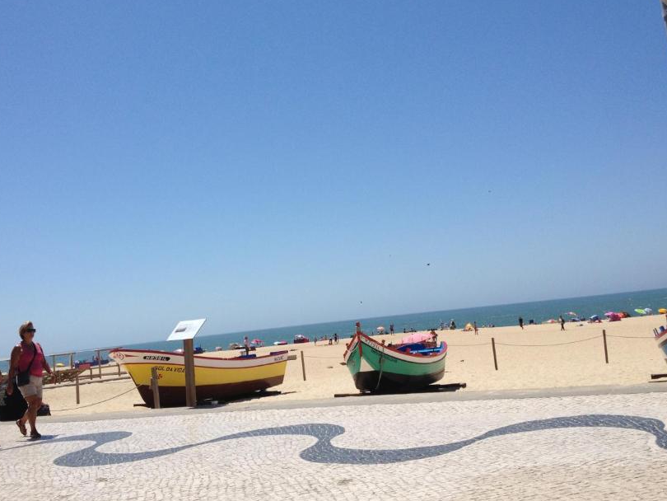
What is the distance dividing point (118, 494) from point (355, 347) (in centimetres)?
1136

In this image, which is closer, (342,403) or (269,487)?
(269,487)

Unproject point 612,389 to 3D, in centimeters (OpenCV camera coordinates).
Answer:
(369, 184, 808)

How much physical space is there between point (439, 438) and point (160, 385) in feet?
36.8

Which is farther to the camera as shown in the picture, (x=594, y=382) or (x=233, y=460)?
(x=594, y=382)

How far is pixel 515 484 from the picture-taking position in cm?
434

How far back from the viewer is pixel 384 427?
7.22 meters

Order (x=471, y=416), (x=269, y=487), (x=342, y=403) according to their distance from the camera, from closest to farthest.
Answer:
(x=269, y=487) < (x=471, y=416) < (x=342, y=403)

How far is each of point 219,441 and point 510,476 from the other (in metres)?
3.91

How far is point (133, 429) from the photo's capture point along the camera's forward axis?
8.85 metres

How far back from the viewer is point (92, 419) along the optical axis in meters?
10.5

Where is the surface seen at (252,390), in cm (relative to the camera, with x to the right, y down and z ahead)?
(-257, 439, 1857)

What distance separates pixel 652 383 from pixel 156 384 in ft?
29.4

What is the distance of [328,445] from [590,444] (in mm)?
2576

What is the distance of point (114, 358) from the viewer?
16148 mm

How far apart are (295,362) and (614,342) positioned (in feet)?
62.3

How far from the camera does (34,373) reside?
8.29m

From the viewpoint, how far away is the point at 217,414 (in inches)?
389

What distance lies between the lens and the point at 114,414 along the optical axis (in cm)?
1108

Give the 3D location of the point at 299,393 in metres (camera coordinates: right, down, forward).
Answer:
(-1.10, 4.54, 18.83)

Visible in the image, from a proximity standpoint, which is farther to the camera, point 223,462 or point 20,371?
point 20,371

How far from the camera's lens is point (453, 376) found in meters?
22.0

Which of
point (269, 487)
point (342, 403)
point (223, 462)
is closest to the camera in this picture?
point (269, 487)
